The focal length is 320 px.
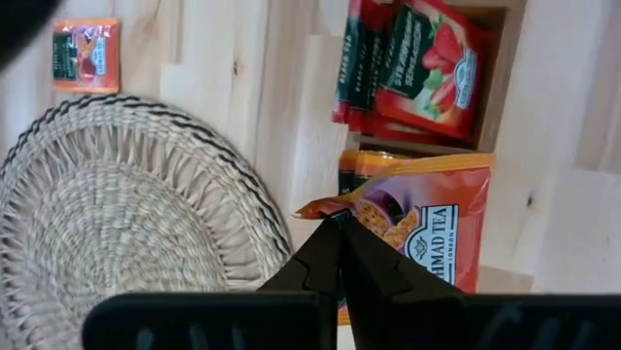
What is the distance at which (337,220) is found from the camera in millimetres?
102

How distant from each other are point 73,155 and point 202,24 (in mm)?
184

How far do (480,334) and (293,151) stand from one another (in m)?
0.215

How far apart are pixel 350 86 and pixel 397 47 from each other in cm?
2.9

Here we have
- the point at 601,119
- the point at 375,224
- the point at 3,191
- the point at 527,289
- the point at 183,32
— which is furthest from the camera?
the point at 3,191

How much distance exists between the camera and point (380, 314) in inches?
2.48

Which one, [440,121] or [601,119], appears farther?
[601,119]

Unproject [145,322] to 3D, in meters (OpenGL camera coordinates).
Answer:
(-0.019, -0.016, -0.035)

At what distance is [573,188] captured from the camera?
0.640 feet

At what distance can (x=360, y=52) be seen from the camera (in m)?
0.160

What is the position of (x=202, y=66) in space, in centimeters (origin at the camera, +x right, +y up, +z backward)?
(-9.1, 9.2, -25.9)

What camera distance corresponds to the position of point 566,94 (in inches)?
7.52

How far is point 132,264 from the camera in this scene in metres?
0.298

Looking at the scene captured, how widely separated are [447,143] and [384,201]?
94 millimetres

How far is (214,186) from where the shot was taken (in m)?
0.263

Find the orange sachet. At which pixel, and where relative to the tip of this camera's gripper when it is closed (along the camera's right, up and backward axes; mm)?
(417, 228), offset (25, 2, 6)

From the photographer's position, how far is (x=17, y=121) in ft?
1.068

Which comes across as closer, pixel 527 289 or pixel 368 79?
pixel 368 79
